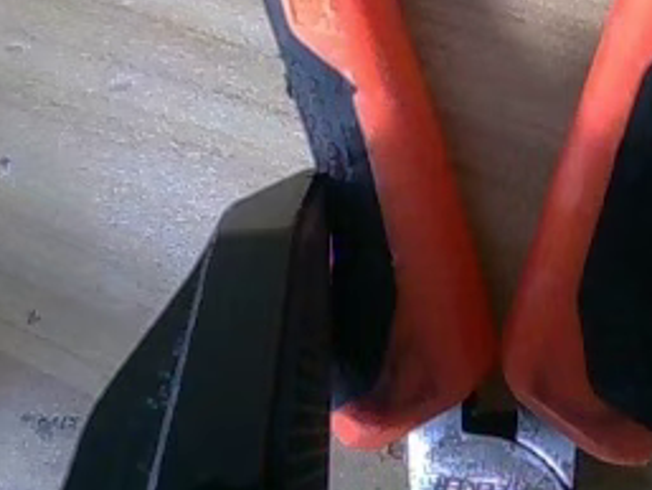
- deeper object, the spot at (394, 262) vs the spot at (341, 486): the spot at (341, 486)
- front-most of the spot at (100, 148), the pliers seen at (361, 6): the pliers seen at (361, 6)
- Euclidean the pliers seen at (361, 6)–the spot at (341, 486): 0.054 m
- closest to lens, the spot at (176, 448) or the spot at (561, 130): the spot at (176, 448)
